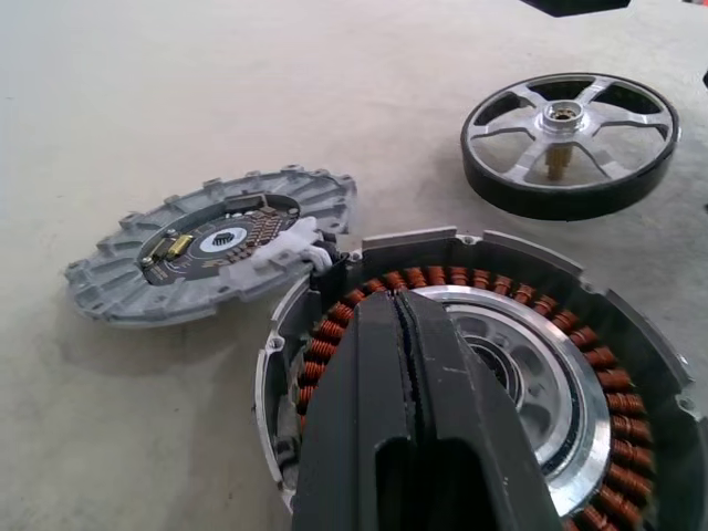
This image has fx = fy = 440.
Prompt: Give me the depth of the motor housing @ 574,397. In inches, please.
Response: 4.1

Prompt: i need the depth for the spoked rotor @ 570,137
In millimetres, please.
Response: 162

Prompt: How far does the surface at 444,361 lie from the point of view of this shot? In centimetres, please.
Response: 6.8

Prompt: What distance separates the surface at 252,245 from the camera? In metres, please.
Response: 0.147

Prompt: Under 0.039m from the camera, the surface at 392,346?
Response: no

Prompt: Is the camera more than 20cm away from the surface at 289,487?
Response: no

